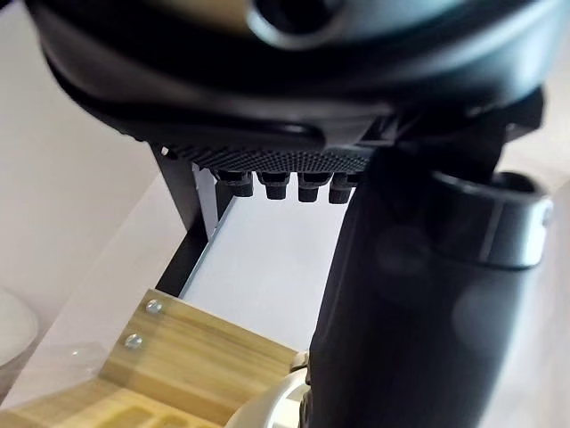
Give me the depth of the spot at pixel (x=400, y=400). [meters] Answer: Looks like 0.048 m.
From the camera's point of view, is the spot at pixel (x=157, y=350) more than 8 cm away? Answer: Yep
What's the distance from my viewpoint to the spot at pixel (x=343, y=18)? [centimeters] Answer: I'd say 4.0 cm.
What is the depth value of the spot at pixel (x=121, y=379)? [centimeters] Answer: I'd estimate 16.9 cm.
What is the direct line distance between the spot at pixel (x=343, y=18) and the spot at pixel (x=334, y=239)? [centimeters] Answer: roughly 27.1 cm
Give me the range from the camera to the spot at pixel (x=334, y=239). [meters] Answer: Approximately 0.304 m.
